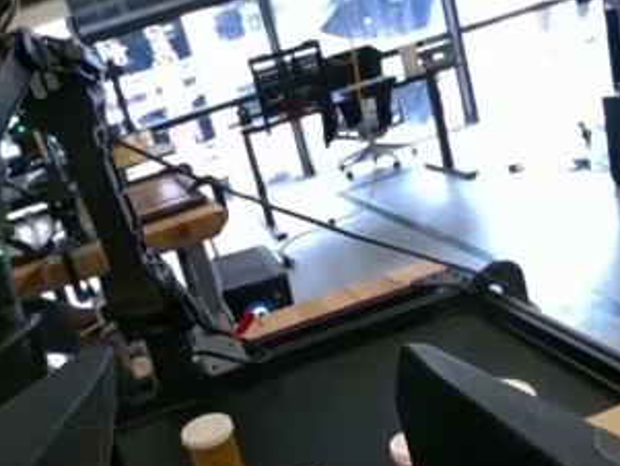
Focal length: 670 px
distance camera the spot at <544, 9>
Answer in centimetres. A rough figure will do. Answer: About 404 centimetres.
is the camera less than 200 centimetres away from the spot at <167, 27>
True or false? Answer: False.
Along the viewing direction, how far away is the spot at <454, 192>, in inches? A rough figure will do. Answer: About 144 inches.
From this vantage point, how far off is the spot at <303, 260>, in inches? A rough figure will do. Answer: About 126 inches.
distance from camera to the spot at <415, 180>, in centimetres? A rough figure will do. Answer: About 395 centimetres.
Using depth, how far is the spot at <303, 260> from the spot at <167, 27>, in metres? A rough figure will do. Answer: About 1.55 metres.
